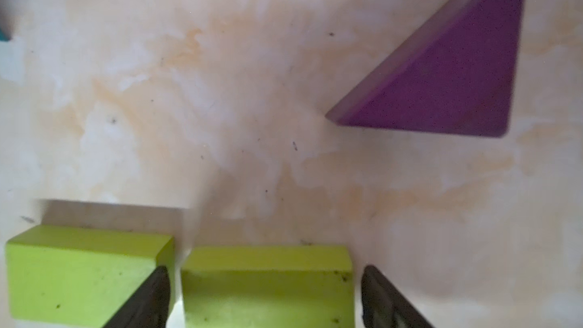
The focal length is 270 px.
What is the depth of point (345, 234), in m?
0.103
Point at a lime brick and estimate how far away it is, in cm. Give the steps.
Position in the image: (271, 298)
Edge pixels: (183, 298), (354, 298)
Size in pixels = 354 - 183 = 171 px
Actual size: about 5.9 cm
Distance = focal length * actual size / size in pixels = 270 * 5.9 / 171 = 9.3 cm
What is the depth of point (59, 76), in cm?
10.8
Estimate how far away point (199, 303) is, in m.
0.095
